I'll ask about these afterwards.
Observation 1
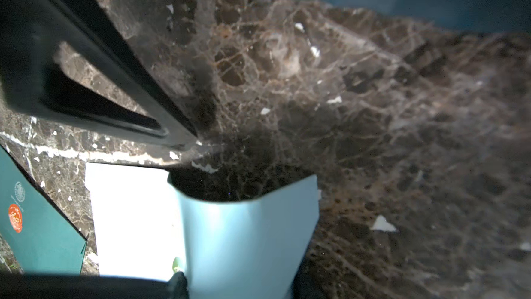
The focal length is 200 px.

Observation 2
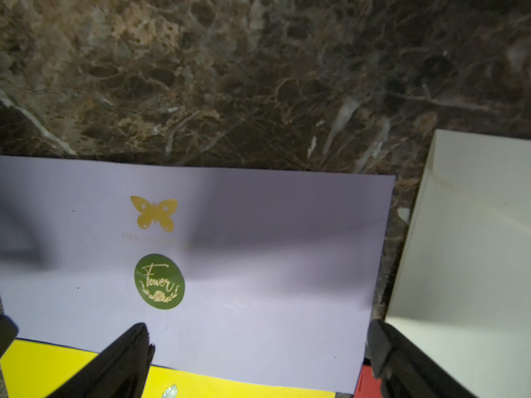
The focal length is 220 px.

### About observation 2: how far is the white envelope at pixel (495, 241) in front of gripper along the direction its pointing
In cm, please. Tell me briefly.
1.8 centimeters in the pointing direction.

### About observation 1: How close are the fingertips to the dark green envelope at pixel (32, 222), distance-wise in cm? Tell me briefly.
24.5 centimeters in a straight line.

